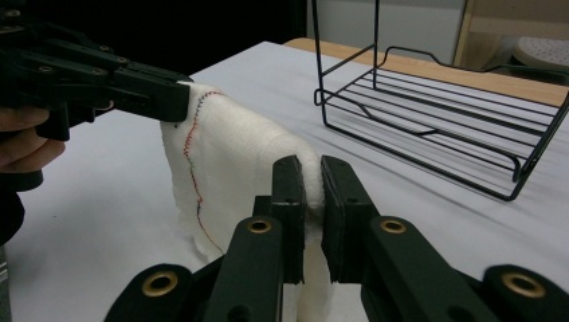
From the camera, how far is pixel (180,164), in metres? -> Depth: 0.190 m.
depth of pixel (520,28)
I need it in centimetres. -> Close to 113.0 cm.
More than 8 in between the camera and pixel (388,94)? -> Yes.
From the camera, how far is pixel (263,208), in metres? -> Pixel (263,208) sits about 0.085 m away.
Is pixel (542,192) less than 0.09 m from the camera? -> No.
